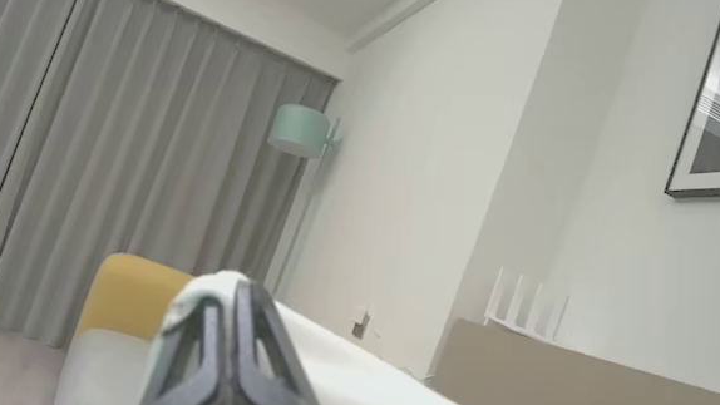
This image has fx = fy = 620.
Q: Estimate the camera's range to the point at (x=117, y=342). (in centimetres)
A: 218 cm
Q: Estimate the camera's range to the point at (x=642, y=14). (in centimetres)
A: 214 cm
Q: Estimate the camera's range to the point at (x=75, y=189). (in centimetres)
A: 314 cm
Q: Estimate the camera's range to the point at (x=284, y=162). (in centimetres)
A: 365 cm
